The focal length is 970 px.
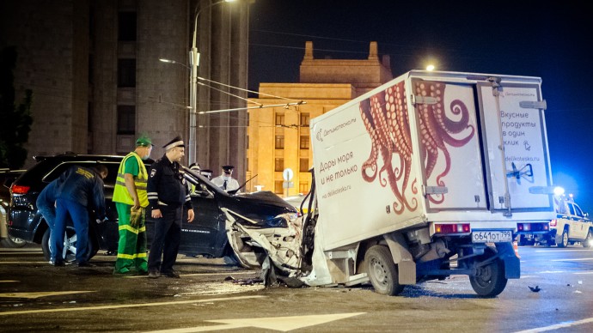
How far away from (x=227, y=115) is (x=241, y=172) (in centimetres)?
710

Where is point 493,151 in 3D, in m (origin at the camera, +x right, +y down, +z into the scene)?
(2.19, -0.17, 10.82)

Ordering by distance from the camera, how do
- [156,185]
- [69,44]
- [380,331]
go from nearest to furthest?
[380,331] < [156,185] < [69,44]

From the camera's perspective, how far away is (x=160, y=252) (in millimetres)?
13203

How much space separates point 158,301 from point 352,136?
3.14 meters

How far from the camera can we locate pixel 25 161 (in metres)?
44.4

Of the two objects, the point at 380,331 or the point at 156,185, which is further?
the point at 156,185

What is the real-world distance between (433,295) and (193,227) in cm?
491

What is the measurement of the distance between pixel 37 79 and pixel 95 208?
3730 cm

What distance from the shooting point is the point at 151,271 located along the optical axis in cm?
1307

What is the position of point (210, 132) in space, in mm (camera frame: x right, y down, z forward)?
(-6065, -2408, 69000)

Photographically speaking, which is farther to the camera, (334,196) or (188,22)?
(188,22)

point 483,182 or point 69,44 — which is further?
point 69,44

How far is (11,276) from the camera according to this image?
12555mm

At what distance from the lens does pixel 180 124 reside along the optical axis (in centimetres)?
5716

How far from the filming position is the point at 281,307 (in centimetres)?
975

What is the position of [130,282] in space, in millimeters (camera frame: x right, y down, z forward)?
(-2079, 1456, 12164)

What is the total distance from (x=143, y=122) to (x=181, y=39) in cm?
551

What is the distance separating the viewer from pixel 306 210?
13938mm

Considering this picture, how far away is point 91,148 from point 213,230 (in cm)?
4166

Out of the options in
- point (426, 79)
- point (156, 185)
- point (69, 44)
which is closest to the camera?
point (426, 79)

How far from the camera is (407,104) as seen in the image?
10398 millimetres

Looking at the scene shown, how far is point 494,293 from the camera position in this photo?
11.2 meters
